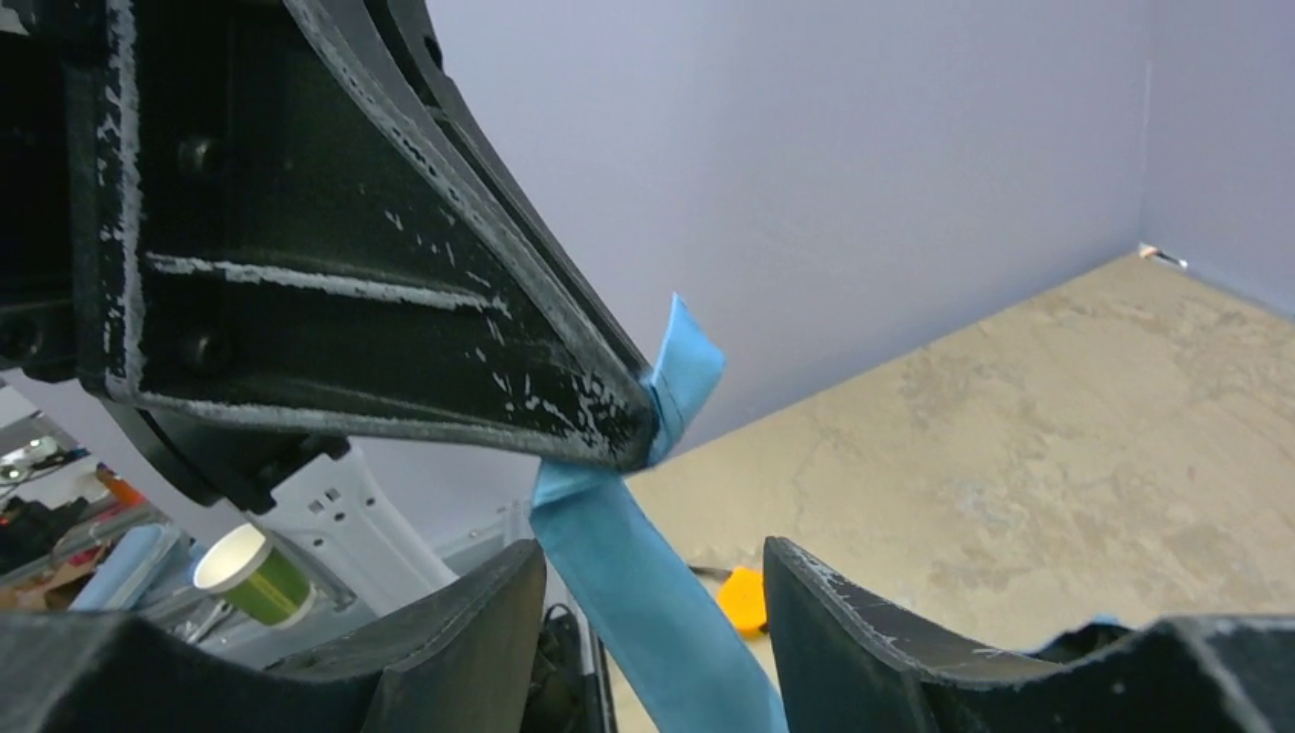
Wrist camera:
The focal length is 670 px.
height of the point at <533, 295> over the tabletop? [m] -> 0.465
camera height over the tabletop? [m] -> 0.506
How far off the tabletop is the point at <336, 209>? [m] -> 0.487
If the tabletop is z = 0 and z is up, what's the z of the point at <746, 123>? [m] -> 0.312
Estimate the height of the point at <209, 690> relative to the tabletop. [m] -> 0.477
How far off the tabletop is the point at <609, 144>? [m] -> 0.347
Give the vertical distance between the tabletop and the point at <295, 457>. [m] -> 0.343
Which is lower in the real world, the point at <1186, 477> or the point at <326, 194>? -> point at <1186, 477>
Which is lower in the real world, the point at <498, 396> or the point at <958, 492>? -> point at <958, 492>
